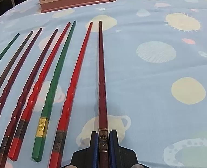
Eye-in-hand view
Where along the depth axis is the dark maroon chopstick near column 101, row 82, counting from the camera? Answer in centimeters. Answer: Depth: 17.0 centimeters.
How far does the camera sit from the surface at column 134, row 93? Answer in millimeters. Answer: 157 millimeters.
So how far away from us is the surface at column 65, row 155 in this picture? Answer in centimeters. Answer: Around 12.1 centimeters.
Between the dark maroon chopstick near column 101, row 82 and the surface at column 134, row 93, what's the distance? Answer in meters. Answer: About 0.036 meters apart.
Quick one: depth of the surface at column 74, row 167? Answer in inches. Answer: Around 2.9 inches.
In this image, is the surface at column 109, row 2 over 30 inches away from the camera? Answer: no
